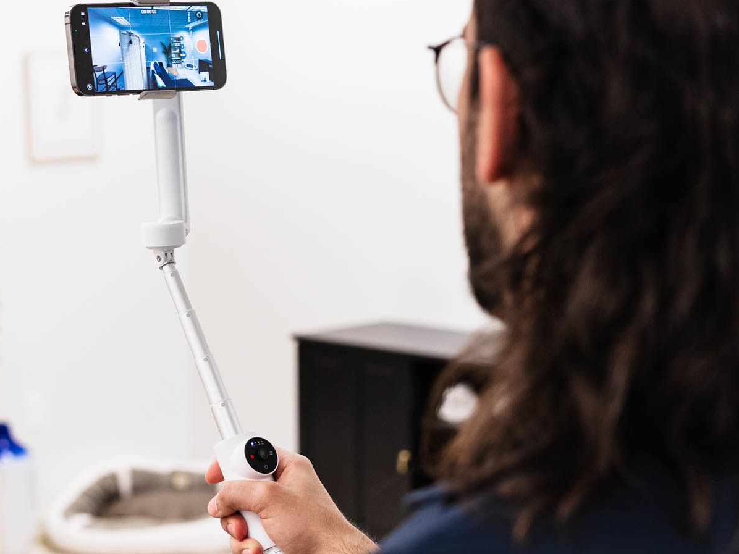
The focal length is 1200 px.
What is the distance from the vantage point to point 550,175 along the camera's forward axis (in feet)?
2.13

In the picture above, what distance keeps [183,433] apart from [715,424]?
4.20 meters

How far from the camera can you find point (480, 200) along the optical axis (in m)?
0.73

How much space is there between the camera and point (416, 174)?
3.72m

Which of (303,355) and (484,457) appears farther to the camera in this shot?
(303,355)

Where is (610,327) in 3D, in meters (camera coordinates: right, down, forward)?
(0.13, 0.03, 0.64)

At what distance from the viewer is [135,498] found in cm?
413

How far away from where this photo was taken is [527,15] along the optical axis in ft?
2.14

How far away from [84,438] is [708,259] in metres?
3.97

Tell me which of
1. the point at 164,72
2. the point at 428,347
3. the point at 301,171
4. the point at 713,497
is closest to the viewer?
the point at 713,497

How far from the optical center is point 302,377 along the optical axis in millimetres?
3608

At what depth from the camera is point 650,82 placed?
0.63m

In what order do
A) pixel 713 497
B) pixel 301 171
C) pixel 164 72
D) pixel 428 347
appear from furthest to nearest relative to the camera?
pixel 301 171 → pixel 428 347 → pixel 164 72 → pixel 713 497

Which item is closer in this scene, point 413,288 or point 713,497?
point 713,497

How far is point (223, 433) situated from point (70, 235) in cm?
327

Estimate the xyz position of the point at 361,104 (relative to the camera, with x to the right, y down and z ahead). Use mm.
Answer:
(-25, -558, 3851)

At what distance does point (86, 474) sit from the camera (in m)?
4.18

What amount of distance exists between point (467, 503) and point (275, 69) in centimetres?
361

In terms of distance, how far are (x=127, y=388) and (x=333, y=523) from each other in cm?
347

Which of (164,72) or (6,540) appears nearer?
(164,72)

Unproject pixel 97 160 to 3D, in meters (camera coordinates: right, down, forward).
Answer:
(-0.98, -0.42, 4.27)

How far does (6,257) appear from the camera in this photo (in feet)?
13.3

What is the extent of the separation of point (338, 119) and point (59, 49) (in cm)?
103
